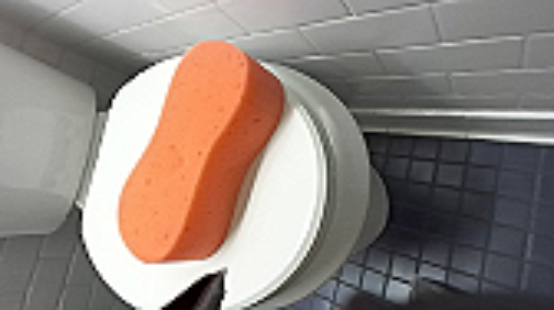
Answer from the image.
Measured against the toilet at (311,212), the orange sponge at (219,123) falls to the left in the image.
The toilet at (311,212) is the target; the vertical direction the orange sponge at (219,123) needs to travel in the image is down.
